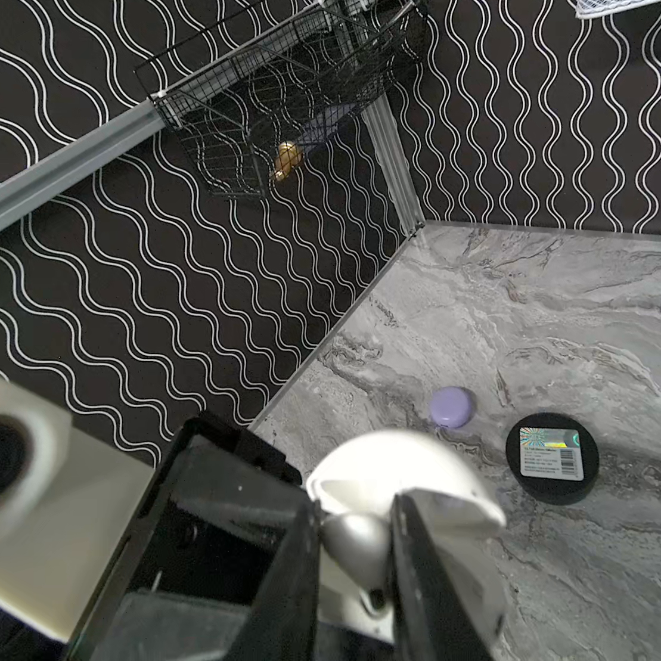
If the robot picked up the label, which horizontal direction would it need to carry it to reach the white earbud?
left
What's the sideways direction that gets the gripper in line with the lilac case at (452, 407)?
right
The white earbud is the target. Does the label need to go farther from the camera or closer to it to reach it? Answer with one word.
closer
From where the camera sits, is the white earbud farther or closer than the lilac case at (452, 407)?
closer
